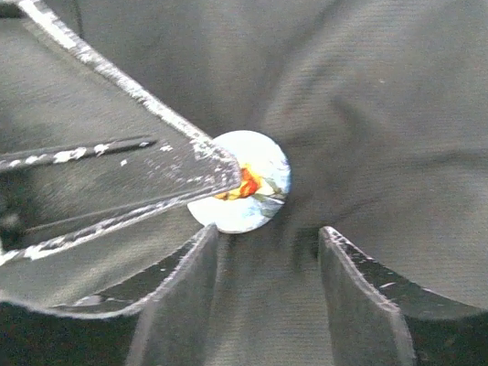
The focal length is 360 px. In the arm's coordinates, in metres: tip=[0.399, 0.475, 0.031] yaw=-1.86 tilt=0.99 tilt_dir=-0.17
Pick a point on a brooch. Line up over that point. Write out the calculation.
Brooch: pixel (252, 187)
Spot straight below the gripper: (268, 234)
Offset right in the image ≈ -0.006 m
Offset up in the image ≈ 0.019 m
Image right, in the arm's axes = (cos(yaw), sin(yaw)) = (cos(-1.86), sin(-1.86)) = (-0.285, -0.958)
Image up, in the arm's axes = (-sin(yaw), cos(yaw)) = (0.958, -0.285)
Move = offset right × image right + offset up × image up = -0.006 × (-0.285, -0.958) + 0.019 × (0.958, -0.285) = (0.020, 0.000) m
Target = tip + move = (0.399, 0.475) + (0.020, 0.000) = (0.419, 0.475) m
Distance to move = √(0.020² + 0.000²) = 0.02000 m
Lined up to begin with (within 0.02 m)? 0.02000 ≥ 0.02, so no
